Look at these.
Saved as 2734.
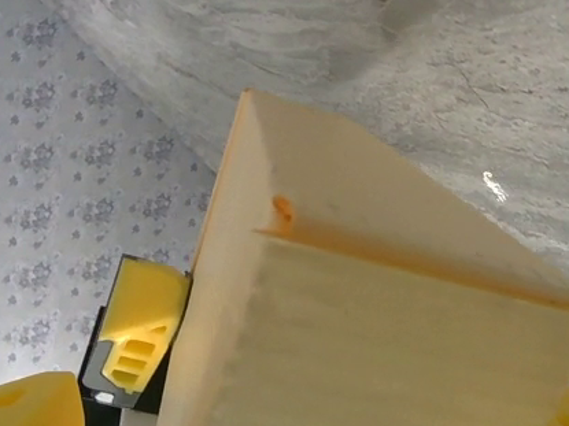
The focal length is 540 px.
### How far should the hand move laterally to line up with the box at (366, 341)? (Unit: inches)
Maybe 0.4 inches right.

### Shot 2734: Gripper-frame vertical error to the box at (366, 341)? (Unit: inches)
I'd say 1.3 inches up.

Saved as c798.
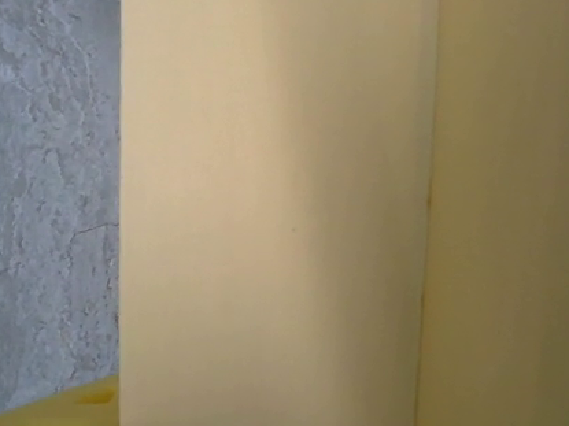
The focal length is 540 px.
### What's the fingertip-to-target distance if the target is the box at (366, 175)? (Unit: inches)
I'd put it at 2.1 inches.

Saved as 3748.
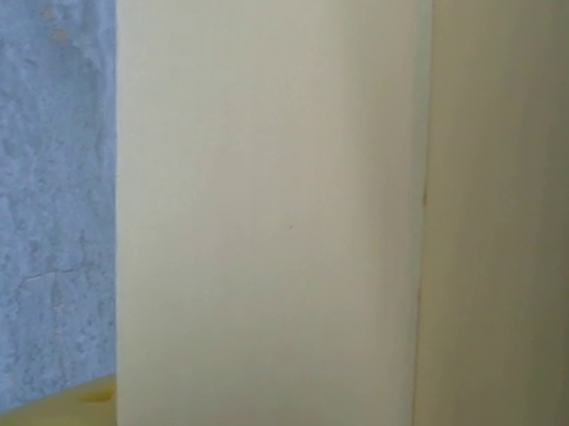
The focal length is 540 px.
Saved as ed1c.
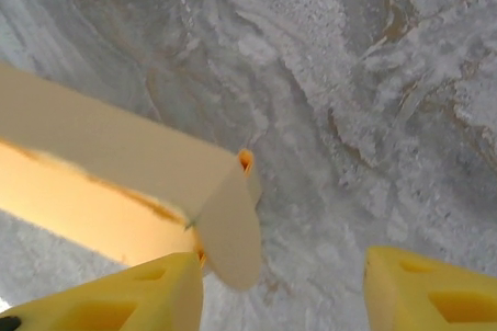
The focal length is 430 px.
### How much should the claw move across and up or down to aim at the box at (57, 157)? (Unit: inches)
Correction is 2.3 inches left and 0.5 inches up.

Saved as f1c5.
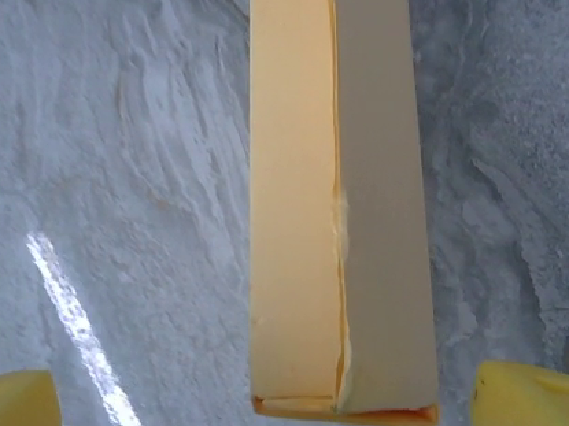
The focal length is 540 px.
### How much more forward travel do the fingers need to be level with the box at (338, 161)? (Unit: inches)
Around 1.7 inches to go.

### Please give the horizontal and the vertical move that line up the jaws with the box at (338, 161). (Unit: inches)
Just 0.7 inches right and 1.0 inches up.

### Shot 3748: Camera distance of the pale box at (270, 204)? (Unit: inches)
It's about 2.3 inches away.

